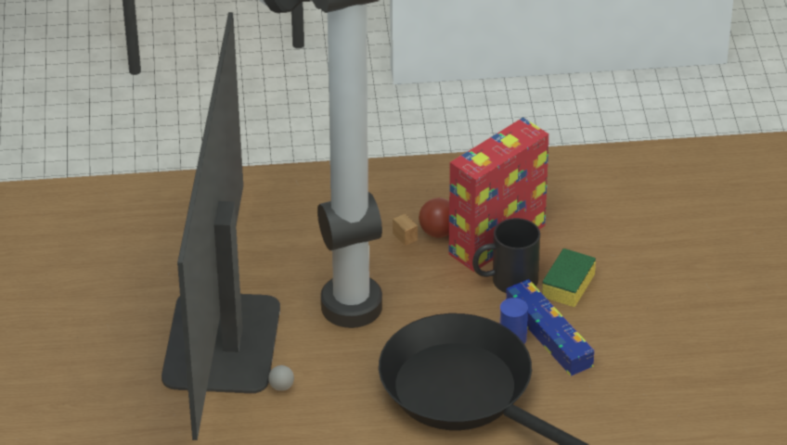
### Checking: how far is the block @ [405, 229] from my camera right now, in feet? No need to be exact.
14 ft.

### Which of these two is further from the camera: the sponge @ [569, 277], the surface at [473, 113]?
The surface at [473, 113].

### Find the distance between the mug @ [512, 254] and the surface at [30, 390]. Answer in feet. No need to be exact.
3 ft.

